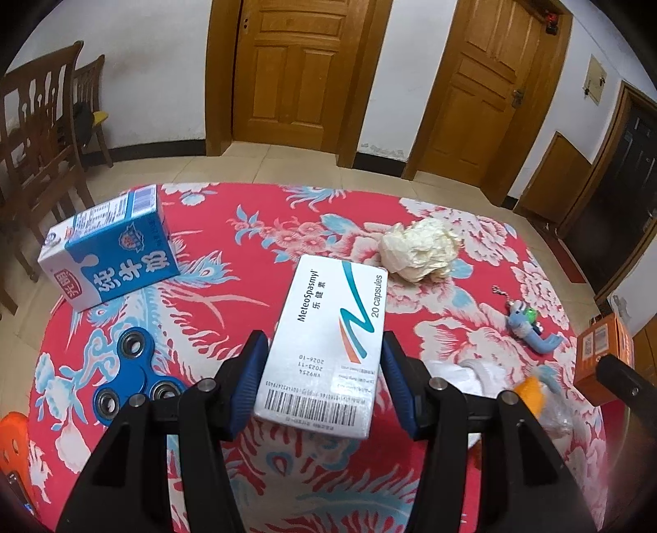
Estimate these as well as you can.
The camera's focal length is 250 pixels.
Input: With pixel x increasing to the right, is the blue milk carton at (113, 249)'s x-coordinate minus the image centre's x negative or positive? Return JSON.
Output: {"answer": "negative"}
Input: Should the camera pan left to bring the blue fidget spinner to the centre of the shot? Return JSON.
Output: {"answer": "yes"}
